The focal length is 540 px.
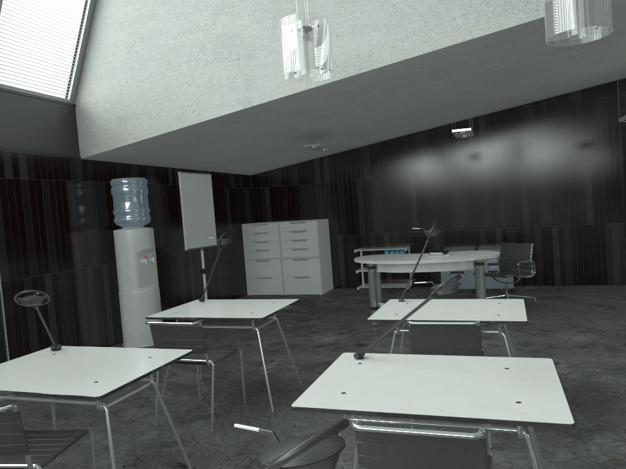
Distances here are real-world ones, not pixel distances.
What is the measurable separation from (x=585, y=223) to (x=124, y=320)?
627 cm

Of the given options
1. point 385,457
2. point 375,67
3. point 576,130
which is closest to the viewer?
point 385,457

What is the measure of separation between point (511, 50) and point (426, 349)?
3166 millimetres

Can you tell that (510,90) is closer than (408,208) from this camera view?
Yes

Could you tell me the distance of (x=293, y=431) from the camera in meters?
3.30

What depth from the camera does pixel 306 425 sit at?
3.37 m

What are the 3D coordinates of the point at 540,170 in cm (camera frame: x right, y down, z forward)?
(329, -92, 784)

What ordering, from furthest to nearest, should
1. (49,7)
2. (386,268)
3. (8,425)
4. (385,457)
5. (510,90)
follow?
(510,90) → (386,268) → (49,7) → (8,425) → (385,457)

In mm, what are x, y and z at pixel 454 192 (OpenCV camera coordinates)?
(2151, -636, 8239)

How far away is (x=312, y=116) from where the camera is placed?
580 centimetres

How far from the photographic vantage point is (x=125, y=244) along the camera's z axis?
220 inches

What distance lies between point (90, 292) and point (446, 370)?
4364 millimetres

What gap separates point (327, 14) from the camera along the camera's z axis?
4636 millimetres

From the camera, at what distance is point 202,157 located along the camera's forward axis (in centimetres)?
676

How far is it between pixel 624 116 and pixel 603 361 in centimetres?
297

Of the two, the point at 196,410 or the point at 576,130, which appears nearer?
the point at 196,410

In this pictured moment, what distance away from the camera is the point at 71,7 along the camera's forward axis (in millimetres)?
5168

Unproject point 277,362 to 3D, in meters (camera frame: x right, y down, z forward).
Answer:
(-0.31, 1.14, 4.81)

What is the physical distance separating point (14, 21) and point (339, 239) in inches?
217

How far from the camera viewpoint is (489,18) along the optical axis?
4217 mm

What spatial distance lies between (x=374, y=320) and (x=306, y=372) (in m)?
1.43

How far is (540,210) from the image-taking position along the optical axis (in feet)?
25.8

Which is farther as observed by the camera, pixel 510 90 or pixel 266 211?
pixel 266 211
